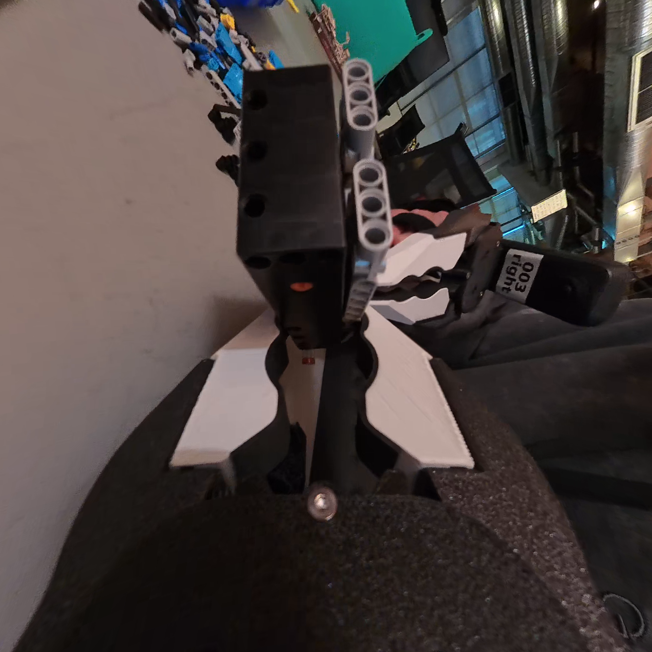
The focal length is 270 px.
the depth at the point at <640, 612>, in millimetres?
The depth of the point at <640, 612> is 184 mm.
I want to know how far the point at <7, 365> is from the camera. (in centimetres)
From the viewpoint of this photo, the point at <7, 365> is 8.7 cm away.
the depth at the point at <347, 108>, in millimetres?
Measured from the camera, the point at <347, 108> is 67 mm away.
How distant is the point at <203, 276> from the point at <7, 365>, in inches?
The real-world distance between the point at <7, 365> and the point at <203, 276> is approximately 3.6 in.
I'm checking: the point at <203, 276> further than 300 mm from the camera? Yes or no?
no
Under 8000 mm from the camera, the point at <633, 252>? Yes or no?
yes
